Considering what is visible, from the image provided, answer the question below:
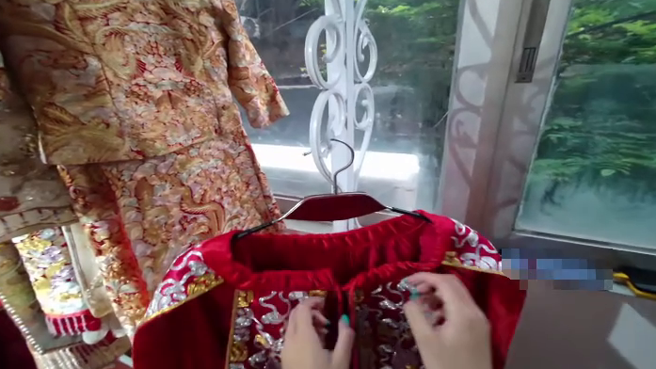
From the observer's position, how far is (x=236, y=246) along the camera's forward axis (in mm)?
380

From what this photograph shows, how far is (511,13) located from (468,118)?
0.807ft

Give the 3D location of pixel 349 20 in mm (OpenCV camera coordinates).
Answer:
(24, -245, 304)

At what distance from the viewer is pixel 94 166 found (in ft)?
1.346

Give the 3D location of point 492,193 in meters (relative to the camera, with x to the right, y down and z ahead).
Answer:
(0.353, 0.019, 0.697)

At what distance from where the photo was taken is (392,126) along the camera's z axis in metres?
0.674

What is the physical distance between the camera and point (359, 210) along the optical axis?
1.385 ft

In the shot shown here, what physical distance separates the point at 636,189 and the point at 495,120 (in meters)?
0.316

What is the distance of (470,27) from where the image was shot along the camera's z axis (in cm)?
49.2

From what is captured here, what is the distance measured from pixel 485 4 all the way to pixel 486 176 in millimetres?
433

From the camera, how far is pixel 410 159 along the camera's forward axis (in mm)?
1332

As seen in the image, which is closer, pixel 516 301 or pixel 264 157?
pixel 516 301

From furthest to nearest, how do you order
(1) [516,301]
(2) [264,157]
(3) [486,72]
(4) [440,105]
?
(2) [264,157] → (4) [440,105] → (3) [486,72] → (1) [516,301]

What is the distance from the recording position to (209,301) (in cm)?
41.0

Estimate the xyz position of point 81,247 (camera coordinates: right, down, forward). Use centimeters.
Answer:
(-42.3, 14.0, 52.1)

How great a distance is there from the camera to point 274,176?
2.927ft

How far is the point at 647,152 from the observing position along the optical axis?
79.43 inches

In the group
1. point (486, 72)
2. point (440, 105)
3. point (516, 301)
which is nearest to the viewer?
point (516, 301)

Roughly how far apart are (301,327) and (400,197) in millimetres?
512

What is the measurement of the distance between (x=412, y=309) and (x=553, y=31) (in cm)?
58.2

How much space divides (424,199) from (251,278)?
0.525 m

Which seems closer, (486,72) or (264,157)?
(486,72)
